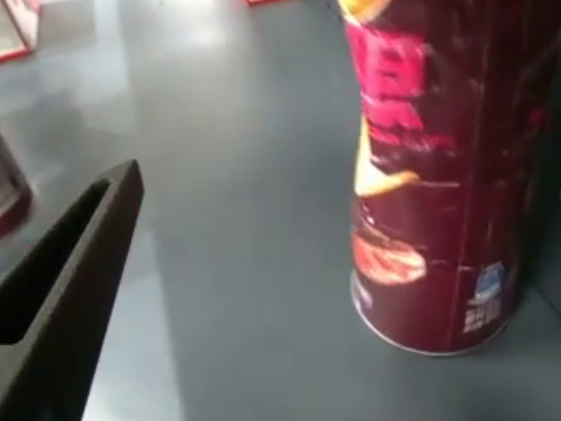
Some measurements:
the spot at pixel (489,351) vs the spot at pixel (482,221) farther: spot at pixel (489,351)
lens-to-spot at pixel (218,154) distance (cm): 32.8
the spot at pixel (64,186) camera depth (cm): 32.7
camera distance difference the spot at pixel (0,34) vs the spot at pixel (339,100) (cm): 7.8
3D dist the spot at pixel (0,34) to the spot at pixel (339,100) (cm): 27.0
